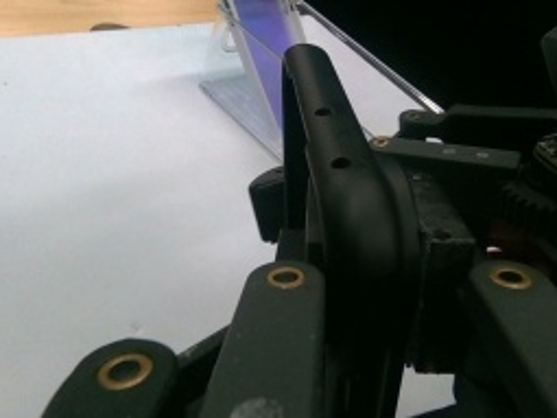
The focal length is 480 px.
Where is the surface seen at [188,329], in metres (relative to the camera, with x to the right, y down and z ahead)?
(-0.046, 0.062, 0.253)

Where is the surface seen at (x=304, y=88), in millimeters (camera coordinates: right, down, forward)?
(7, -30, 118)

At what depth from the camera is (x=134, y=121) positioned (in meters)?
0.35

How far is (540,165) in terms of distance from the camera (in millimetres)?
134

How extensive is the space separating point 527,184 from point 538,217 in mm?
12

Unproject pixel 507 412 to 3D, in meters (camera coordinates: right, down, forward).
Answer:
(0.031, 0.027, 0.061)

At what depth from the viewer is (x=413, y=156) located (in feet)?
0.48

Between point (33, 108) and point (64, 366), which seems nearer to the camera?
point (64, 366)

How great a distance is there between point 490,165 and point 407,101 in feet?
1.28

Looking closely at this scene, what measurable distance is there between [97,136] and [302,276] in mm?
286

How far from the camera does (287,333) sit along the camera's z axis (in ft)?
0.20

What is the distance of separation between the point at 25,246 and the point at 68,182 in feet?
0.17

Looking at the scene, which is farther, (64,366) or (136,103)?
(136,103)

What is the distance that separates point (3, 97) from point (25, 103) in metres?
0.01

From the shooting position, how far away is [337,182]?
8.1 centimetres

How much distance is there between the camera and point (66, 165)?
30.1 centimetres

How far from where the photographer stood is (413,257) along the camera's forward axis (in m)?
0.08

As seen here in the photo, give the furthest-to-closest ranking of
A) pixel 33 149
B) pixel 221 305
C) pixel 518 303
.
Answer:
pixel 33 149 → pixel 221 305 → pixel 518 303

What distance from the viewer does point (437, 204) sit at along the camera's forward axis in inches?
3.34

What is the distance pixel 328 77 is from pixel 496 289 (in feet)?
0.25

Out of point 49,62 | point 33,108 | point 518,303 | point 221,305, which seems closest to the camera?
point 518,303

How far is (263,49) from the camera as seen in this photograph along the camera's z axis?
0.36 metres

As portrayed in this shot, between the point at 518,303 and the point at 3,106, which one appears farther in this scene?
the point at 3,106
